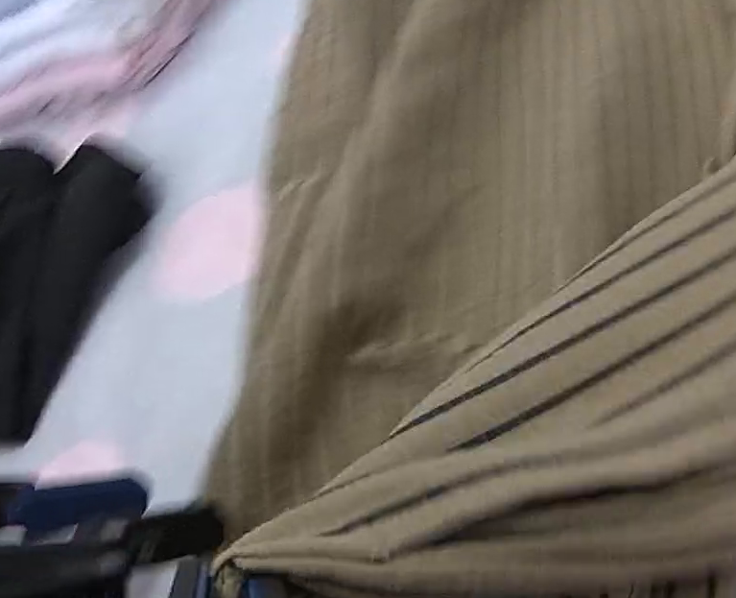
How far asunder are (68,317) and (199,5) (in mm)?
255

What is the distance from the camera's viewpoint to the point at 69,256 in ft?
1.183

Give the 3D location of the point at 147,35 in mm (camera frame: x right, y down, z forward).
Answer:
(-135, -175, 430)

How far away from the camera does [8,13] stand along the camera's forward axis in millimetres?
400

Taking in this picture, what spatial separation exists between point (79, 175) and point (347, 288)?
0.707 feet

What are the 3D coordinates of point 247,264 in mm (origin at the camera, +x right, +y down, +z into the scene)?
(-57, -17, 339)

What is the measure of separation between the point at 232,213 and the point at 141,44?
0.155 metres

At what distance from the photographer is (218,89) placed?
433mm

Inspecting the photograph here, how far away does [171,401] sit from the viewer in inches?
12.22

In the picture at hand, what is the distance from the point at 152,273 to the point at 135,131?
13.4cm

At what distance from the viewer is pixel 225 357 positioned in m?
0.311

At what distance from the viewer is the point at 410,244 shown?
10.34 inches

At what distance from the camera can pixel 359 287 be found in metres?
0.255

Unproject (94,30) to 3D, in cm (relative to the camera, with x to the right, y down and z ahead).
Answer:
(-16.0, -17.2, 40.2)

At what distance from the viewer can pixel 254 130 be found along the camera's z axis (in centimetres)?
39.5

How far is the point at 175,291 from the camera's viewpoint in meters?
0.349

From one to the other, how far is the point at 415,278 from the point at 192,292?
132mm

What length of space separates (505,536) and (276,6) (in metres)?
0.417
